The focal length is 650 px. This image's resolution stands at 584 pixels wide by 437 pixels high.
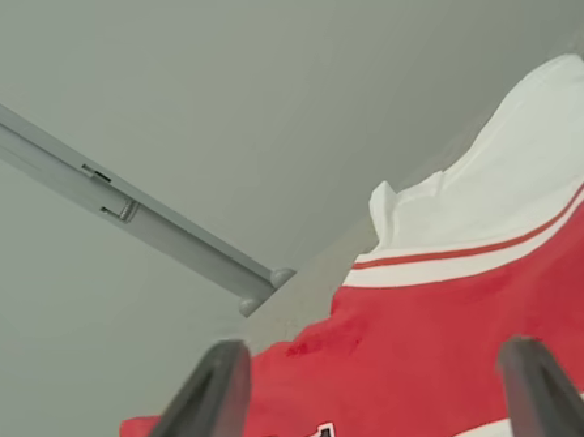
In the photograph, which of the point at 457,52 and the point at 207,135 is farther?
the point at 207,135

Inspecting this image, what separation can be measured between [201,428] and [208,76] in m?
0.583

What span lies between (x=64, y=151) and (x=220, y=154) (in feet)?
0.573

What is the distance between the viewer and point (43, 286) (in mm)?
881

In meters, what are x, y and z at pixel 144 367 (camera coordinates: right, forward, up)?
(-0.220, 0.969, -0.225)

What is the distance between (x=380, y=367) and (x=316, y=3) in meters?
0.420

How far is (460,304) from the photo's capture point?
21.1 cm

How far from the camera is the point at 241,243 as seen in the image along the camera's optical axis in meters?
0.789

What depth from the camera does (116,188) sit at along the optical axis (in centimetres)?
76.0

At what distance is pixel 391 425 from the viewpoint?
203 millimetres

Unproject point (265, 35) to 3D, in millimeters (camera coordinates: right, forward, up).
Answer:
(-21, 605, 160)

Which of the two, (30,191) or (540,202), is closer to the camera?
(540,202)

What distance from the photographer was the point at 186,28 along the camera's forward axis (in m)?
0.613

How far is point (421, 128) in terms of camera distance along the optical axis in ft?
2.086

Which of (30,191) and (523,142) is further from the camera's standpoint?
(30,191)

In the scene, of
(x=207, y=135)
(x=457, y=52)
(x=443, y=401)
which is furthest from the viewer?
(x=207, y=135)

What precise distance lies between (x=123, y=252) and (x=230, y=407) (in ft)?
2.468

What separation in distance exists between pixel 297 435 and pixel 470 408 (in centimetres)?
9.0

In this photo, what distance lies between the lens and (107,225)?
2.598 ft

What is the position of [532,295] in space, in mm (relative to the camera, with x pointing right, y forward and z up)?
(71, 184, -23)

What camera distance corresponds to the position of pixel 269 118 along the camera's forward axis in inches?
26.03

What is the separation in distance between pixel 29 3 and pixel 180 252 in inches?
12.13

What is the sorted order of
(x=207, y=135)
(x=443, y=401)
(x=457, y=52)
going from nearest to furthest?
(x=443, y=401) → (x=457, y=52) → (x=207, y=135)
